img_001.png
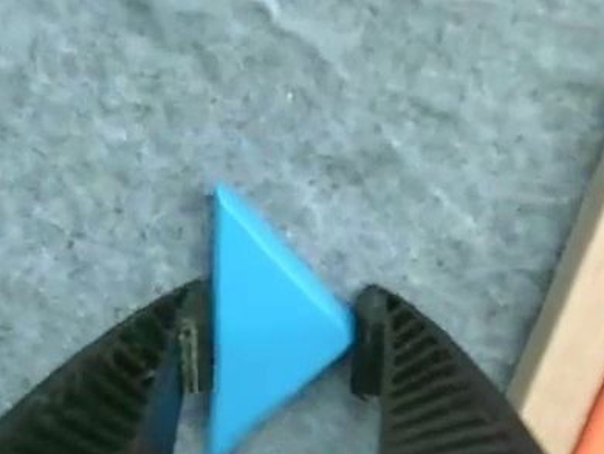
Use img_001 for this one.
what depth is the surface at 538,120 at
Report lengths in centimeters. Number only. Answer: 11.5
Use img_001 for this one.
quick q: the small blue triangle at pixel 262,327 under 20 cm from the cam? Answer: Yes.
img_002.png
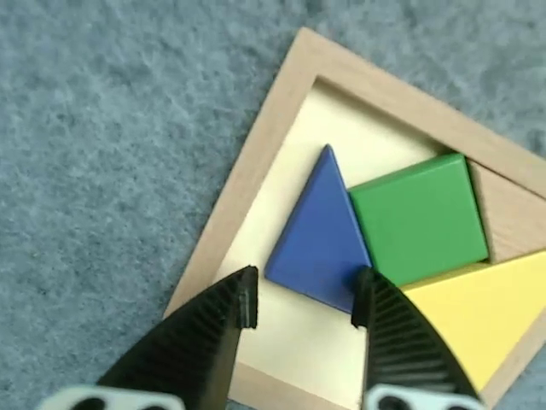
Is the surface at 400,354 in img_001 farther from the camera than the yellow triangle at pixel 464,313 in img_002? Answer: No.
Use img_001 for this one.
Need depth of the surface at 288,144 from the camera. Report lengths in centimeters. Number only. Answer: 11.8
